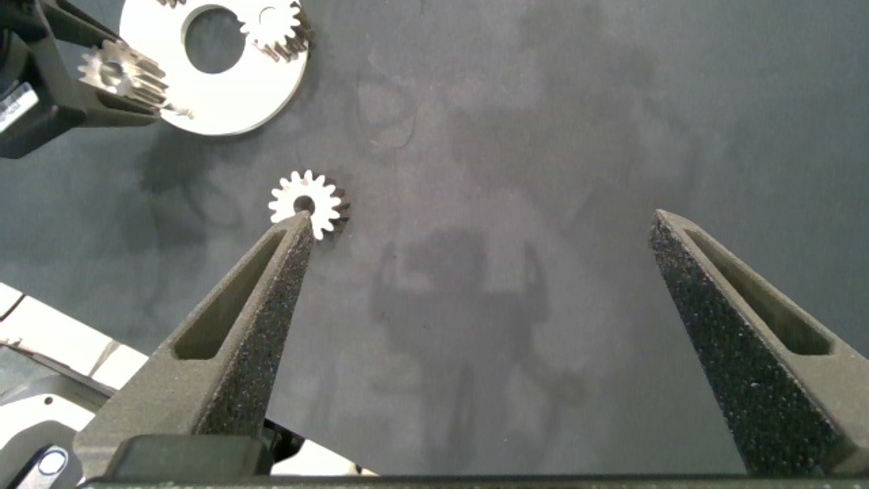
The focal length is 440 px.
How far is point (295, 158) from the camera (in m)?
0.334
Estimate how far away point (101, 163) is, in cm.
33.9
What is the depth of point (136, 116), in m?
0.272
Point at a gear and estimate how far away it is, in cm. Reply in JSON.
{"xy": [276, 26], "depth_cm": 29.4}
